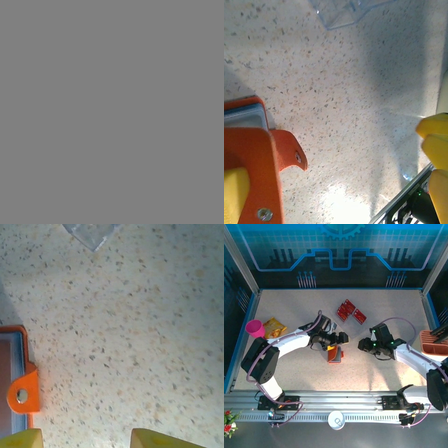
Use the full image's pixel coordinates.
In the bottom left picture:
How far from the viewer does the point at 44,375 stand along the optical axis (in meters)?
0.203

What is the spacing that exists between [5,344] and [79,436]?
9.5cm

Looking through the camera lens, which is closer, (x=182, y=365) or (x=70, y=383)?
(x=182, y=365)

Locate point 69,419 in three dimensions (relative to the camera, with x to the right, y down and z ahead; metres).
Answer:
(-0.031, 0.062, 0.193)

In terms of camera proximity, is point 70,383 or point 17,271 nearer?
point 70,383

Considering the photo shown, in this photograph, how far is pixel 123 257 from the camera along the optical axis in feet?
0.543

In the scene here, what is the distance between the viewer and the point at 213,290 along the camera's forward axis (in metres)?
0.143

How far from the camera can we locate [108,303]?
0.566 feet

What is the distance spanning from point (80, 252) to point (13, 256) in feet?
0.222

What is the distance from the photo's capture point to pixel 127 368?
0.552 feet

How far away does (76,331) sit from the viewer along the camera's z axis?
7.30 inches

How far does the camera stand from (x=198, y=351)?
148 millimetres

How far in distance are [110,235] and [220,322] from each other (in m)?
0.084

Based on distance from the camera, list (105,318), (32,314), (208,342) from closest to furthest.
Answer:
(208,342)
(105,318)
(32,314)

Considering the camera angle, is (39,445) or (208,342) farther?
(208,342)

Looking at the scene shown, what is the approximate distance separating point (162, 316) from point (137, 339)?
20mm

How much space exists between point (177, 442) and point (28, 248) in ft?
0.594

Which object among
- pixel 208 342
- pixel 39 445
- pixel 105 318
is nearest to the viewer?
pixel 39 445

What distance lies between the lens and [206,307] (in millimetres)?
145

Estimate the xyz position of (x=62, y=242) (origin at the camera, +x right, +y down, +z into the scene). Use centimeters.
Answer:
(-3.5, -6.7, 18.7)

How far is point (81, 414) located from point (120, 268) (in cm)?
10.3

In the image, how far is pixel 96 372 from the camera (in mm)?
179

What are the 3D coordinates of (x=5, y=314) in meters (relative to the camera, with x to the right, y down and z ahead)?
(-0.092, -0.019, 0.220)
